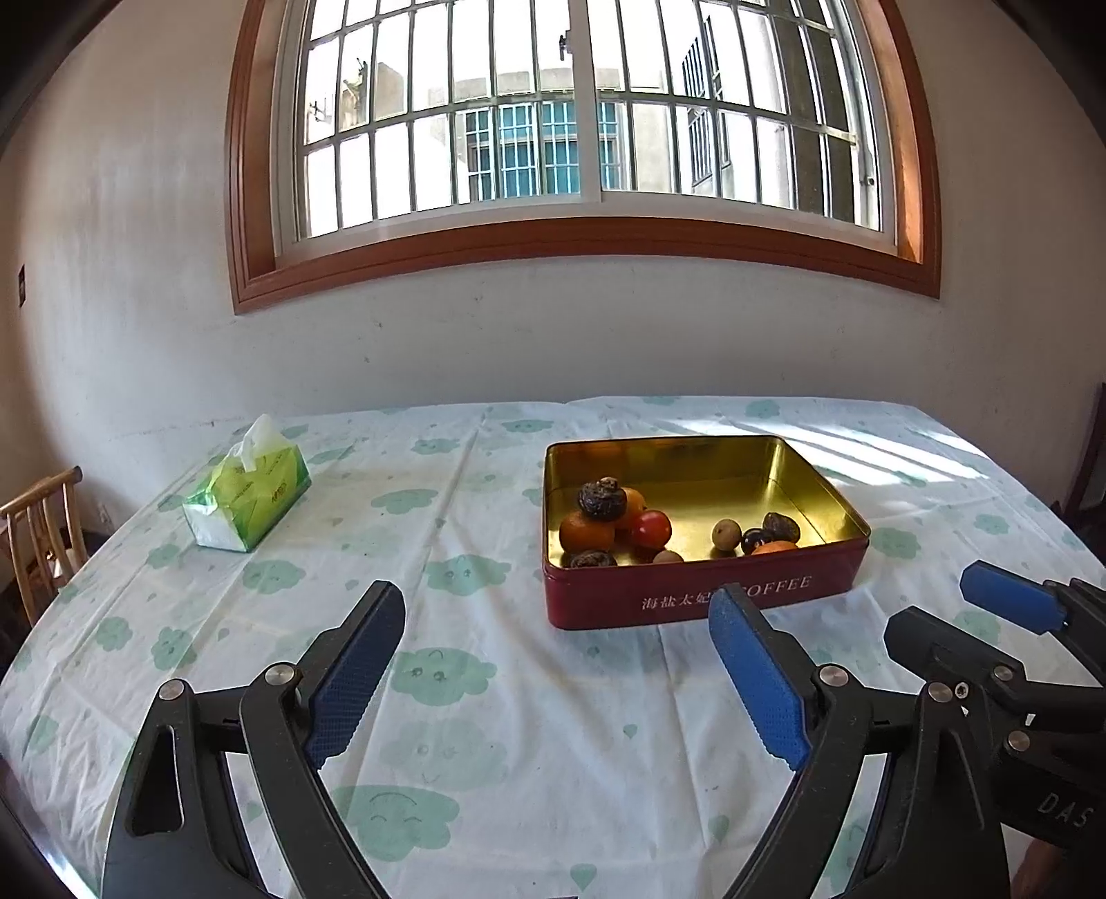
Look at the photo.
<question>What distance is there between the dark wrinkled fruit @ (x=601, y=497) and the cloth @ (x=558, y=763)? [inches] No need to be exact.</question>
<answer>About 7 inches.</answer>
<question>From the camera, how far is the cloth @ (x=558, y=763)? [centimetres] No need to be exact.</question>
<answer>About 18 centimetres.</answer>
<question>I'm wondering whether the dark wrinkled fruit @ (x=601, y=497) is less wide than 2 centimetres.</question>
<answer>Nope.</answer>
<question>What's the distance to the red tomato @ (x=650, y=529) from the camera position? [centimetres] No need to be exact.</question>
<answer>About 31 centimetres.</answer>
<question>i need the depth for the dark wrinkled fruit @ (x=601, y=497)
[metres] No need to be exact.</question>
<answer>About 0.30 metres.</answer>
